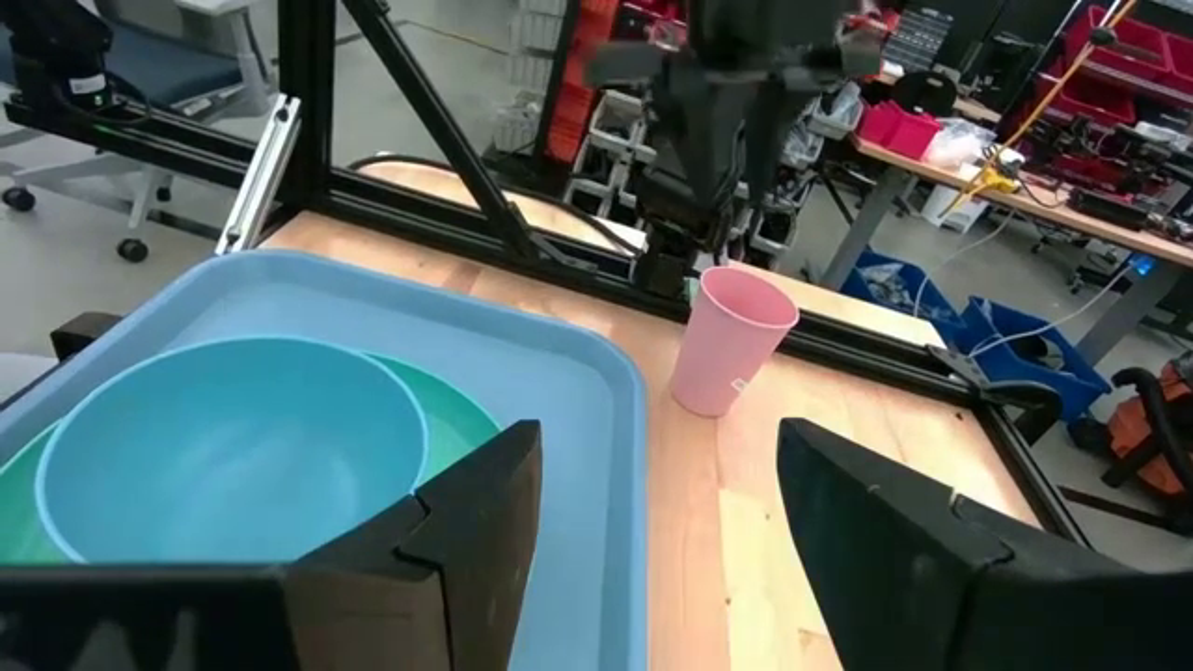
How long does the pink cup at column 733, row 340 measure from end to end, in centimetres? -> 12.2
The pink cup at column 733, row 340 — depth, in centimetres? -> 45.1
Planning a pinch grasp: is the pink cup at column 733, row 340 narrower than the 10 cm finger gap? Write 1 for yes and 0 for no. -> 1
